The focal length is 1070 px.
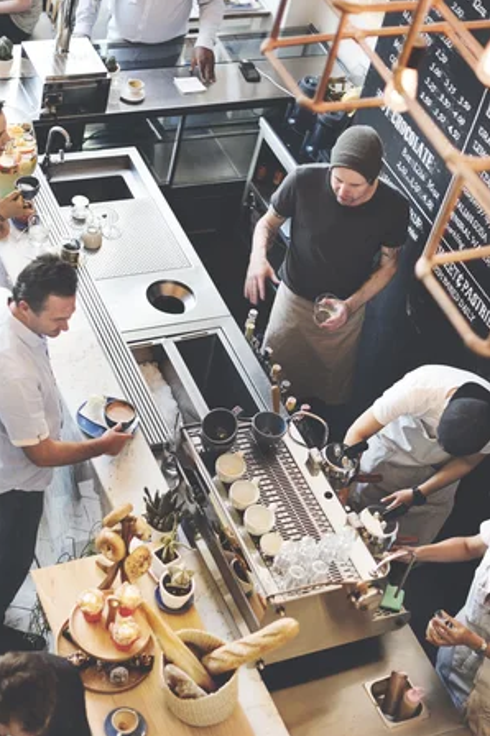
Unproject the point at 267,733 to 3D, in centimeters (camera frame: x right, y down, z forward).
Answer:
(7, 108, 315)

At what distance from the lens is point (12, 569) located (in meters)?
3.92

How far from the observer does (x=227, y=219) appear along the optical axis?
6322 millimetres

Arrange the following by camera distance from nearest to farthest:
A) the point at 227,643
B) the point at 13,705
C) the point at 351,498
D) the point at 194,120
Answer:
1. the point at 13,705
2. the point at 227,643
3. the point at 351,498
4. the point at 194,120

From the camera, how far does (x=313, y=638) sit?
134 inches

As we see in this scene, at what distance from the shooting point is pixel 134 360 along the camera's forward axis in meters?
4.25

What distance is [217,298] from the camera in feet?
15.6

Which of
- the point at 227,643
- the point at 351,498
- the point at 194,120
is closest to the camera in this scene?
the point at 227,643

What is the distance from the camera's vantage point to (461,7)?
4.61 m

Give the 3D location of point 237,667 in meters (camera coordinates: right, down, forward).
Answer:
(-0.02, 0.83, 2.96)

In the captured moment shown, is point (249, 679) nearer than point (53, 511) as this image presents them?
Yes

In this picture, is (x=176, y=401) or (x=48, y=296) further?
(x=176, y=401)

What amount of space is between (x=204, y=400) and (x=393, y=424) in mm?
825

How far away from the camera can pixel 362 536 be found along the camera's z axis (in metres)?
3.54

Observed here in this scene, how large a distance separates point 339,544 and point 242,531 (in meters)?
0.32

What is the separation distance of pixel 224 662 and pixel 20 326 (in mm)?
1243

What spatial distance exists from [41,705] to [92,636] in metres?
0.56

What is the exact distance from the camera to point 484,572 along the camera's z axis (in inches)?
145

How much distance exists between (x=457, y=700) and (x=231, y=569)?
0.99 metres

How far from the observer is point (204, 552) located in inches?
142

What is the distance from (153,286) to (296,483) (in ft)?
4.76

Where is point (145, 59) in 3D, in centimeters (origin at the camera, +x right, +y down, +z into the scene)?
(-56, -173, 598)

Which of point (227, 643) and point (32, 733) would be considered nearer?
point (32, 733)
